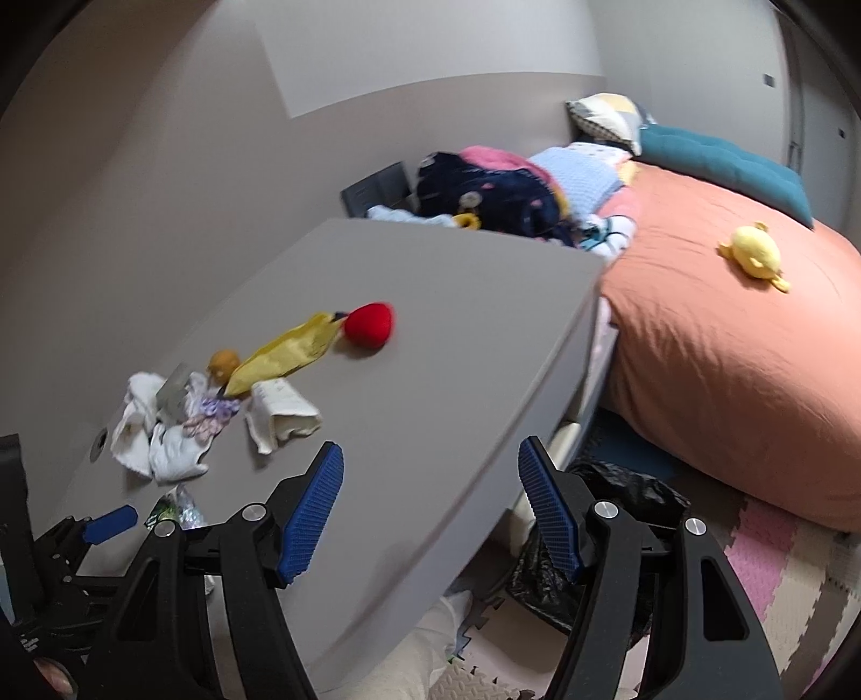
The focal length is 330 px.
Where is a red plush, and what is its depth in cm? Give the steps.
Pixel: (369, 327)
Opposite edges: (361, 347), (376, 302)
Span in pixels = √((376 - 361)² + (347 - 302)²) = 47 px
Actual span ≈ 4.2 cm
Distance from the camera = focal length · actual span / span in pixels = 330 · 4.2 / 47 = 29.5 cm
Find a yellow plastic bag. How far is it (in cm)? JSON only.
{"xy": [303, 343], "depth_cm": 29.8}
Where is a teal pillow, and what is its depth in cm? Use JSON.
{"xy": [677, 156], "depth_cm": 105.6}
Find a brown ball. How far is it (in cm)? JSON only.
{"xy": [225, 361], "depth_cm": 29.9}
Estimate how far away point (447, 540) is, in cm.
19.7
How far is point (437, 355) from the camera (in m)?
0.267
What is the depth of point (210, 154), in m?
0.353
